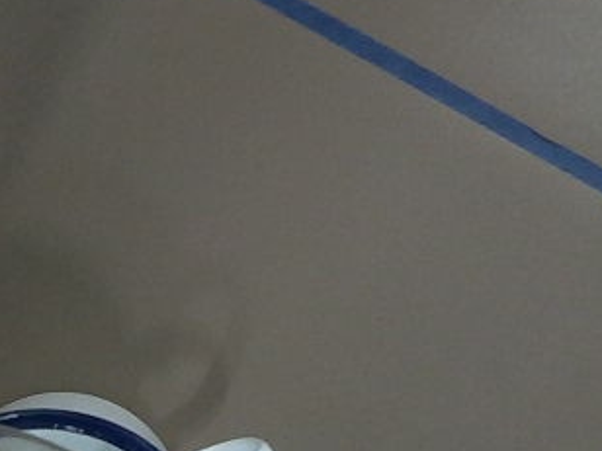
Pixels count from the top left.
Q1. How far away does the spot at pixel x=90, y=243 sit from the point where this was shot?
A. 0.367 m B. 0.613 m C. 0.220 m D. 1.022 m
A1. A.

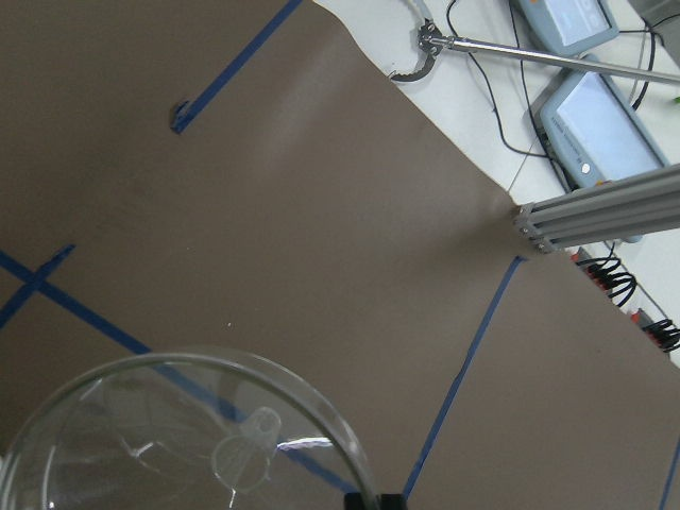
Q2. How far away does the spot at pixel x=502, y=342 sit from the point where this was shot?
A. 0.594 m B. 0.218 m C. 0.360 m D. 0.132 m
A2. A.

